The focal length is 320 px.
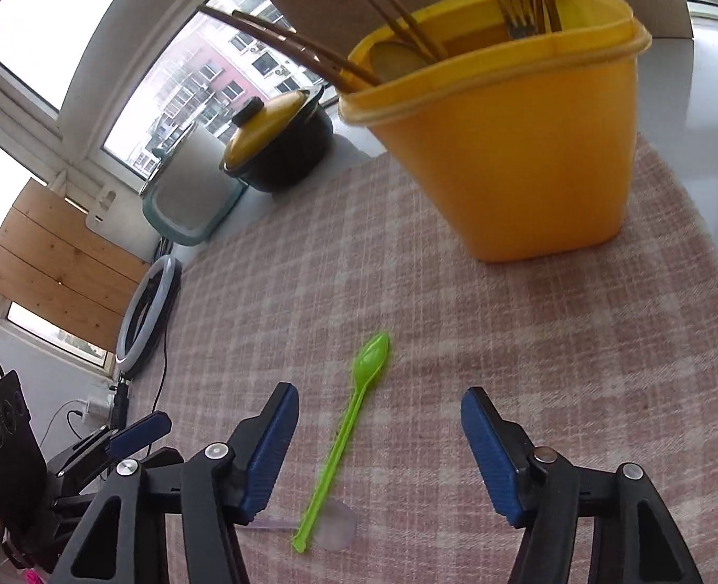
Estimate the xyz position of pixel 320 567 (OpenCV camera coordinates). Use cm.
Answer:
(-3.1, 19.5, 16.7)

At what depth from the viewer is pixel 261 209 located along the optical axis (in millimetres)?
445

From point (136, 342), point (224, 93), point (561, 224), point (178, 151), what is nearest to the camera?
point (561, 224)

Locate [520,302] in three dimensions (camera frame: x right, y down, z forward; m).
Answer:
(0.099, 0.006, 0.180)

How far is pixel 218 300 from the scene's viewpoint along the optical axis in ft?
1.309

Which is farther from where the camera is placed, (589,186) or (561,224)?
(561,224)

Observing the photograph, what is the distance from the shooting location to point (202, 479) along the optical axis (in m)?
0.061

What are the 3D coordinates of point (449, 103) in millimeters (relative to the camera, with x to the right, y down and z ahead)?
(30, -66, 95)

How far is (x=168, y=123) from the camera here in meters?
0.556

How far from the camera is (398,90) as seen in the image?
0.314ft

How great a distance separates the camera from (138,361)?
0.471 metres

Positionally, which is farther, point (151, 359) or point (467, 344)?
point (151, 359)

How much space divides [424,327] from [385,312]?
0.036 meters

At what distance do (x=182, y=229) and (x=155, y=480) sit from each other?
19.85 inches

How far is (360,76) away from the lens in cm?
13.5

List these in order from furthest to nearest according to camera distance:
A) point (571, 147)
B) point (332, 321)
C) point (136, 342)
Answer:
point (136, 342) → point (332, 321) → point (571, 147)

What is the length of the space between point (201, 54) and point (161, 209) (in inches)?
12.11

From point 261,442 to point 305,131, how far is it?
37.9 centimetres

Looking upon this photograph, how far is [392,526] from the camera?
159 mm

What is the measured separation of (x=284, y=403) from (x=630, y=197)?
9.52 inches

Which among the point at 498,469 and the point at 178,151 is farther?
the point at 178,151

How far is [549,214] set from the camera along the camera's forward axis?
0.143m

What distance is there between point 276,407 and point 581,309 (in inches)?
6.62
